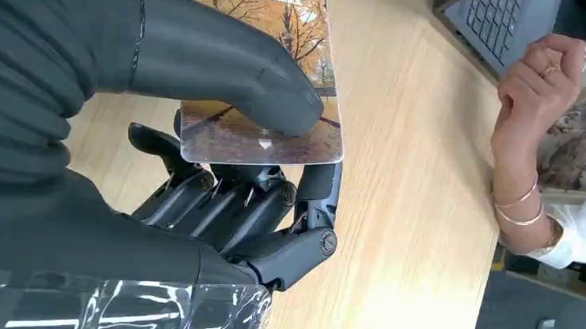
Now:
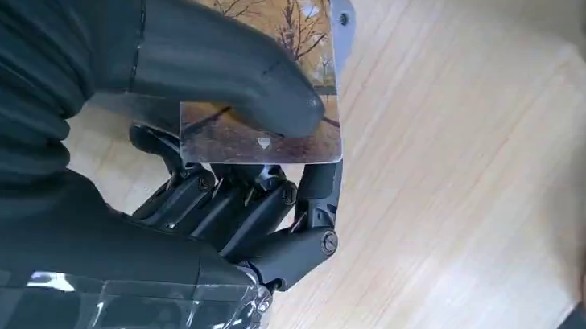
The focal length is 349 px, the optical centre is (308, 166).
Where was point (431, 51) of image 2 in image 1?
[332, 21]
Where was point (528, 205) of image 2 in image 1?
[434, 143]
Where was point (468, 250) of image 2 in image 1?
[402, 187]
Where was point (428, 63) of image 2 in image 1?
[332, 30]
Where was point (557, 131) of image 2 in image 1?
[434, 81]
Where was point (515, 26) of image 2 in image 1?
[383, 3]
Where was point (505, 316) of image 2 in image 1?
[449, 252]
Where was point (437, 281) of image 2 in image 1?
[387, 219]
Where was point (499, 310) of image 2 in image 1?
[443, 246]
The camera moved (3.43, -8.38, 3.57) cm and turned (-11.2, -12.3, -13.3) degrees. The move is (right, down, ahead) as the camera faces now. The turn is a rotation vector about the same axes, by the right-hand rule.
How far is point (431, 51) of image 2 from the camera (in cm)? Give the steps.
Match in image 1: (332, 21)
Lens distortion: small
Corrected for the turn = (332, 21) rotated by (11.2, 12.3, 13.3) degrees = (464, -57)
Shift in y = -57 − 51 = -108 px
Pixels from centre = -57 − 166 = -223 px
Depth = (focal length × move down − pixels from centre × move ahead) ÷ shift = (349 × (-8.38) − (-223) × 3.57) ÷ (-108) = (-2924.62 − (-796.11)) ÷ (-108) = -2128.51 ÷ (-108) = 19.7 cm
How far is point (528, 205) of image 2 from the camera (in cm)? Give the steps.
Match in image 1: (434, 143)
Lens distortion: small
Corrected for the turn = (434, 143) rotated by (11.2, 12.3, 13.3) degrees = (543, 110)
Shift in y = 110 − 205 = -95 px
Pixels from centre = 110 − 166 = -56 px
Depth = (focal length × move down − pixels from centre × move ahead) ÷ shift = (349 × (-8.38) − (-56) × 3.57) ÷ (-95) = (-2924.62 − (-199.92)) ÷ (-95) = -2724.7 ÷ (-95) = 28.7 cm
